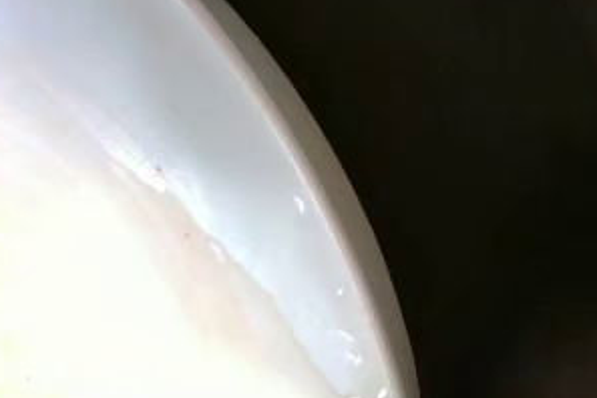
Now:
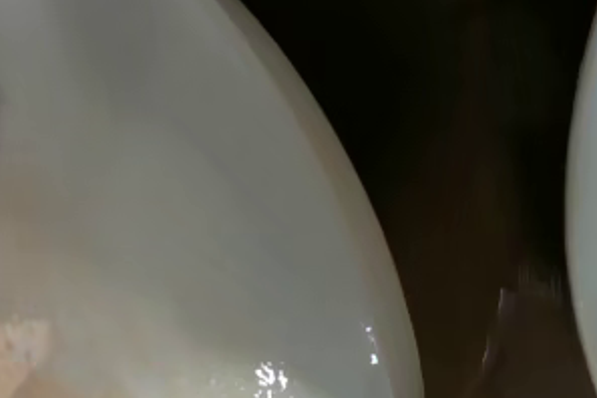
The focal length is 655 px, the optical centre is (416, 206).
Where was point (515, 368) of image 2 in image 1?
out of view
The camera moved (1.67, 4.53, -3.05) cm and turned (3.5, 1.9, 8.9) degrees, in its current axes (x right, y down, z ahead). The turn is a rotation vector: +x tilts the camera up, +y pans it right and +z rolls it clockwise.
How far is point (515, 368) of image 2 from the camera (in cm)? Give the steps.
Same point in image 1: out of view, so can't triangulate
Estimated depth ≈ 13.2 cm
